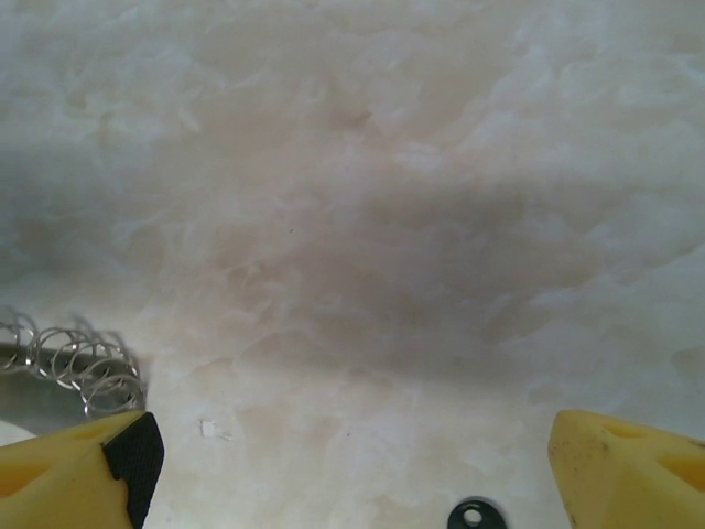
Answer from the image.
Query: From the gripper's perspective, how far above or below its aim is the key at pixel (474, 514) in m? Digits only. Positive means up.
Result: -0.081
Query: Range to the key at pixel (474, 514) in m? Digits only.
Result: 0.161
Query: Lateral offset, tool tip to the key at pixel (474, 514) in m? Digits only. Count left as positive.
Result: -0.045
